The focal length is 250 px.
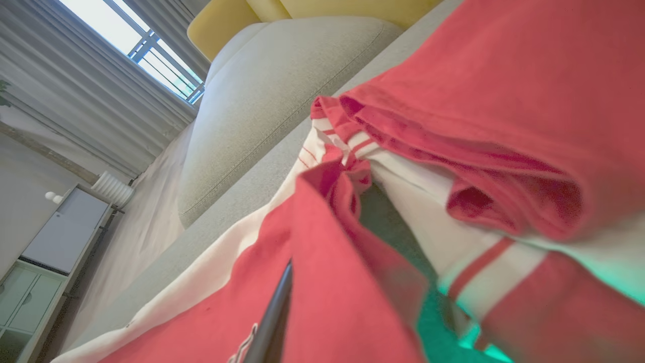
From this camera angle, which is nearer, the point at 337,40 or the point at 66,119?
the point at 337,40

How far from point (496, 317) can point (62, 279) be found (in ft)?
8.484

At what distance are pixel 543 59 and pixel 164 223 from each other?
6.139ft

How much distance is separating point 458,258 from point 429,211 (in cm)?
2.4

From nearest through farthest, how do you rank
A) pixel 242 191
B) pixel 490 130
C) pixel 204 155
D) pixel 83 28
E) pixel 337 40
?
pixel 490 130 → pixel 242 191 → pixel 337 40 → pixel 204 155 → pixel 83 28

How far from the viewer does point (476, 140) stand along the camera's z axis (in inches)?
3.18

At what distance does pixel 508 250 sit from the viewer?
0.074 m

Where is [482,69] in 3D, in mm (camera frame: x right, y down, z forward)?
(66, -54, 100)

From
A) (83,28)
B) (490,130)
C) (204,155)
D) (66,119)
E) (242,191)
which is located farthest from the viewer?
(66,119)

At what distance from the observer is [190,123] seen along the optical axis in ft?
10.586

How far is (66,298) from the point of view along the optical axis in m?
1.864

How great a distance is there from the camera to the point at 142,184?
2826mm

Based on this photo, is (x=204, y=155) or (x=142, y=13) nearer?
(x=204, y=155)

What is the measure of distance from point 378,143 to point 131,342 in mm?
179

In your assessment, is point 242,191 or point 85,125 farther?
point 85,125

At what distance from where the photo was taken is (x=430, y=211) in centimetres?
10.0

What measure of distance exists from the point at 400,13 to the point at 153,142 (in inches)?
144.78

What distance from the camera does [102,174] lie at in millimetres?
2732

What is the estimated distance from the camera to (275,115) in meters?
0.429

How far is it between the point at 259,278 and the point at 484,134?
102 millimetres

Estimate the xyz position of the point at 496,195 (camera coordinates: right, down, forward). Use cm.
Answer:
(5.5, -0.2, 7.8)

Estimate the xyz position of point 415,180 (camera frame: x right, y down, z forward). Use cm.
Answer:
(4.2, -1.0, 11.3)

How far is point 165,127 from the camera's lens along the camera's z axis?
10.417ft
